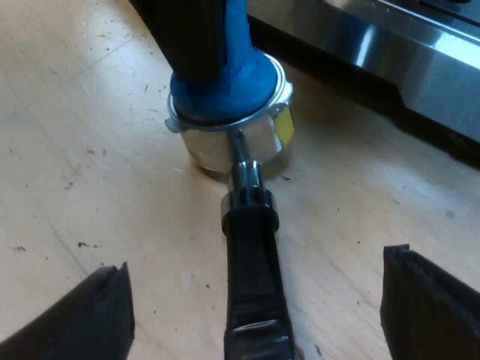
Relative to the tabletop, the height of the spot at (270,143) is 2.9 cm.
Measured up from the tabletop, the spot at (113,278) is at 9.4 cm.
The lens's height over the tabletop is 18.6 cm.
